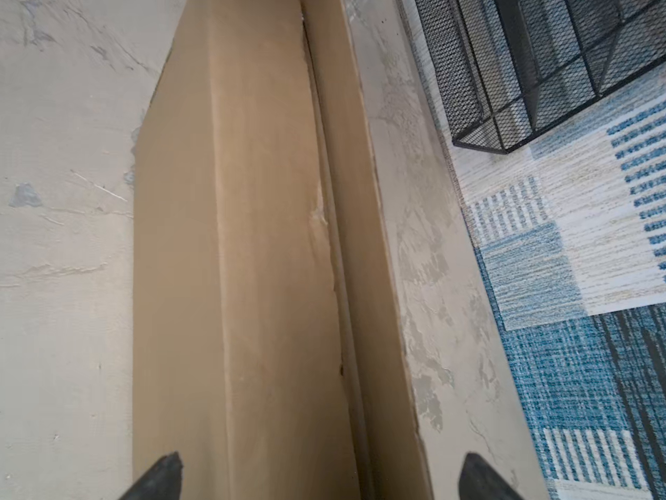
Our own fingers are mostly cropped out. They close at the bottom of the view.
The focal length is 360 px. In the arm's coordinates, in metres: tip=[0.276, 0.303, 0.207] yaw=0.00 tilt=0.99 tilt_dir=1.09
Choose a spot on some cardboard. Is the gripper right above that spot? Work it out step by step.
Cardboard: at (239, 400)
Spot straight below the gripper: (271, 470)
Error right in the picture ≈ -0.012 m
Error up in the picture ≈ 0.019 m
Picture right, in the arm's axes = (cos(yaw), sin(yaw)) = (cos(0.00), sin(0.00)) = (1.000, 0.000)
Picture up, in the arm's axes = (-sin(yaw), cos(yaw)) = (0.000, 1.000)
Move = error right * picture right + error up * picture up = -0.012 * (1.000, 0.000) + 0.019 * (0.000, 1.000) = (-0.012, 0.019) m
Target = tip + move = (0.276, 0.303) + (-0.012, 0.019) = (0.264, 0.322) m
Length of the move = sqrt((-0.012)^2 + 0.019^2) = 0.022 m
Lined up (within 0.02 m)? 0.022 >= 0.02, so no
